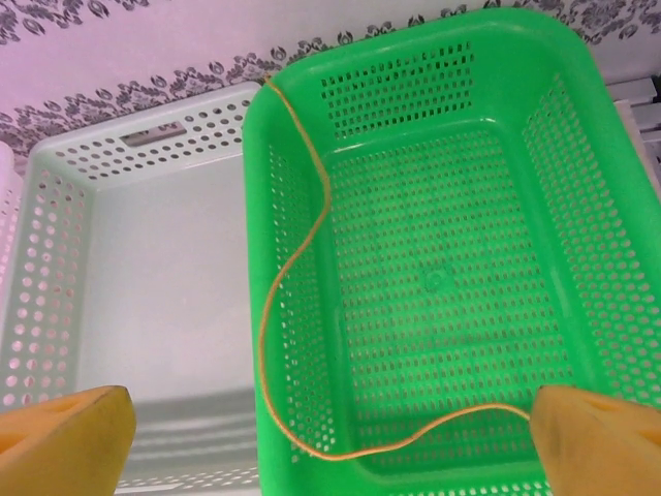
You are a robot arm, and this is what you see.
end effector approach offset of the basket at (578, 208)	21 cm
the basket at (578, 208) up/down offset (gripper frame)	down by 3 cm
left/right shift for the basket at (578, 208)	right by 19 cm
